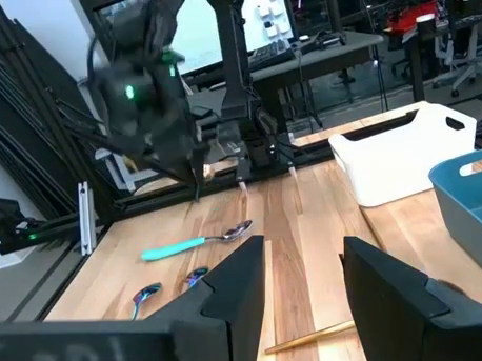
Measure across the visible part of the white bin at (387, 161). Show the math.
Physical size ≈ 18.9 cm
Edge pixels: (346, 173), (475, 130)
Size in the image = √((475 − 346)² + (173 − 130)²) = 136 px
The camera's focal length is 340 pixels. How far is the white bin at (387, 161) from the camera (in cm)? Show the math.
Depth = focal length × physical size ÷ size in the image = 340 × 18.9 ÷ 136 = 47.2 cm
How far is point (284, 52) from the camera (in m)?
1.07
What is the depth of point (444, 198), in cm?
37.0
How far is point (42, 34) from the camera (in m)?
2.96
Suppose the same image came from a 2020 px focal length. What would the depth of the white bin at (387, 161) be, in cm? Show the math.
Depth = focal length × physical size ÷ size in the image = 2020 × 18.9 ÷ 136 = 280.7 cm
